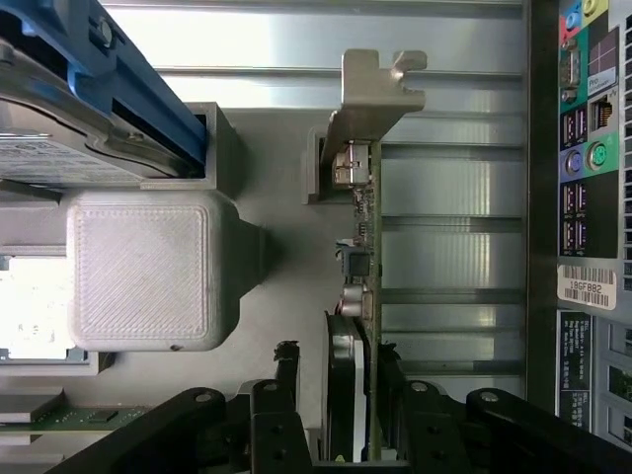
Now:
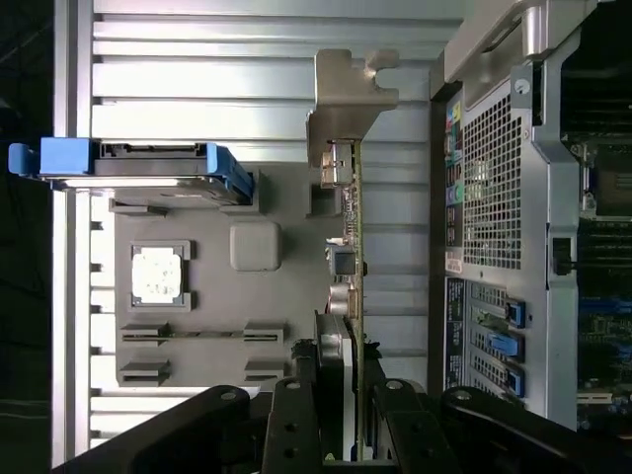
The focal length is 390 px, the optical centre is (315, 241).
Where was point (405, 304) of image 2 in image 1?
[483, 355]
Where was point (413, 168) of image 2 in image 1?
[497, 120]
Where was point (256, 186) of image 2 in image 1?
[211, 141]
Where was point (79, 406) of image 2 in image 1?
out of view
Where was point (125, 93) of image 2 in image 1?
out of view
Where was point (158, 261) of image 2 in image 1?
[39, 283]
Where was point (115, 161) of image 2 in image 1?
out of view
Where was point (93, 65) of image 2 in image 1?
out of view
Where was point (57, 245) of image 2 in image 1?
out of view
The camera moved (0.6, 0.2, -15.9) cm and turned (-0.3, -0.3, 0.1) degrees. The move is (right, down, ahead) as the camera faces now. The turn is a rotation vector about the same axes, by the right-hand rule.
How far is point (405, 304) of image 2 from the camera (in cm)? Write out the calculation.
In image 1: (483, 355)
Lens distortion: small
Without the rotation = (483, 355) rotated by (0.3, 0.3, -0.1) degrees = (485, 353)
Disparity in x = 485 - 405 = 80 px
Pixels from centre = 485 - 315 = 170 px
Depth = (focal length × move right - pixels from centre × move ahead) / disparity = (390 × 0.6 - 170 × (-15.9)) / 80 = (234 - (-2703)) / 80 = 2937 / 80 = 36.7 cm
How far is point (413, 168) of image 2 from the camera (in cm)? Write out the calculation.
In image 1: (497, 120)
Lens distortion: small
Without the rotation = (497, 120) rotated by (0.3, 0.3, -0.1) degrees = (500, 117)
Disparity in x = 500 - 413 = 87 px
Pixels from centre = 500 - 315 = 185 px
Depth = (focal length × move right - pixels from centre × move ahead) / disparity = (390 × 0.6 - 185 × (-15.9)) / 87 = (234 - (-2941.5)) / 87 = 3175.5 / 87 = 36.5 cm
